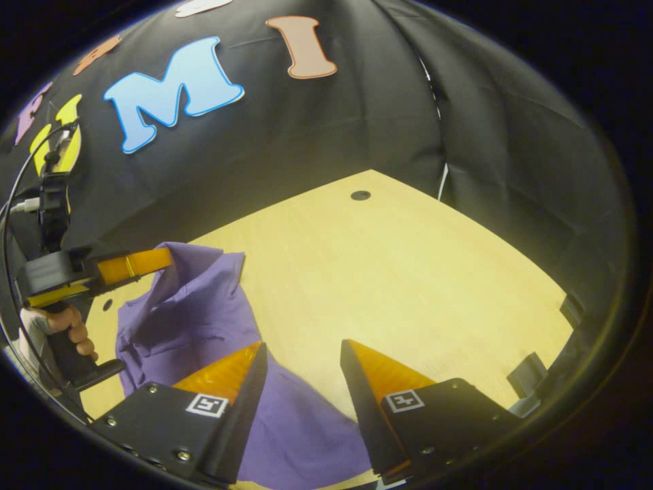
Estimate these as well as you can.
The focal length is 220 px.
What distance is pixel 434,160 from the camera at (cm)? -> Around 68.6 cm
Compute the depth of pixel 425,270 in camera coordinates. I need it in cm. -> Around 34.3 cm
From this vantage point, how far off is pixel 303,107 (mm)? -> Around 493 mm
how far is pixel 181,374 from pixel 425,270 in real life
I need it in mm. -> Around 447 mm
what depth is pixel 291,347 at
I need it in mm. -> Around 281 mm
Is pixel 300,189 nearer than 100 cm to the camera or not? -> Yes
